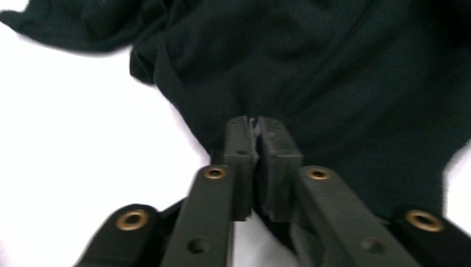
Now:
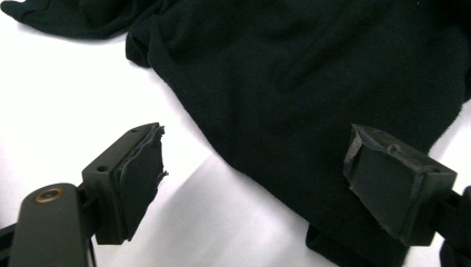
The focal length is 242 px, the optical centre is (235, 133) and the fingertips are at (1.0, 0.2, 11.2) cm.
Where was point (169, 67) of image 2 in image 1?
[176, 89]
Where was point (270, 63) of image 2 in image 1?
[279, 84]
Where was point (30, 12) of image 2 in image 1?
[29, 23]
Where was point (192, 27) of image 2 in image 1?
[200, 43]
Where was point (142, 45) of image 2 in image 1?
[148, 63]
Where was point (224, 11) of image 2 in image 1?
[234, 30]
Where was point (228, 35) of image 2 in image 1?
[237, 52]
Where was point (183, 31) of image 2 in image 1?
[191, 50]
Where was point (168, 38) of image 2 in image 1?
[175, 57]
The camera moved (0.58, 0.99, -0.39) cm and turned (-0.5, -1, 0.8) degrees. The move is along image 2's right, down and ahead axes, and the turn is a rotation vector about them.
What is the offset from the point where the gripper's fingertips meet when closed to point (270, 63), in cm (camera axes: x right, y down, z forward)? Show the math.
Same point in image 1: (279, 84)
Lens distortion: small
Corrected for the turn = (279, 84) rotated by (0.5, 1, -0.8) degrees = (283, 81)
Shift in y = 81 − 63 = 18 px
Pixels from centre = 81 − 133 = -52 px
Depth = (focal length × move down − pixels from centre × move ahead) / shift = (242 × 0.99 − (-52) × (-0.39)) / 18 = (239.58 − 20.28) / 18 = 219.3 / 18 = 12.2 cm
Right of the camera = (x − centre x) × depth / focal length = (270 − 235) × 12.2 / 242 = 1.8 cm
Down from the camera = (y − centre y) × depth / focal length = (63 − 133) × 12.2 / 242 = -3.5 cm
From the fingertips = (right, down, depth) − fingertips = (1.8, -3.5, 12.2) − (1.0, 0.2, 11.2) = (0.8, -3.7, 1.0) cm
Between the fingers? no
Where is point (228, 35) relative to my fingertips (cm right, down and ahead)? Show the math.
Same point in image 1: (237, 52)
Lens distortion: small
Corrected for the turn = (237, 52) rotated by (0.5, 1, -0.8) degrees = (240, 50)
Shift in y = 50 − 35 = 15 px
Pixels from centre = 50 − 133 = -83 px
Depth = (focal length × move down − pixels from centre × move ahead) / shift = (242 × 0.99 − (-83) × (-0.39)) / 15 = (239.58 − 32.37) / 15 = 207.21 / 15 = 13.8 cm
Right of the camera = (x − centre x) × depth / focal length = (228 − 235) × 13.8 / 242 = -0.4 cm
Down from the camera = (y − centre y) × depth / focal length = (35 − 133) × 13.8 / 242 = -5.6 cm
From the fingertips = (right, down, depth) − fingertips = (-0.4, -5.6, 13.8) − (1.0, 0.2, 11.2) = (-1.4, -5.8, 2.6) cm
Between the fingers? no
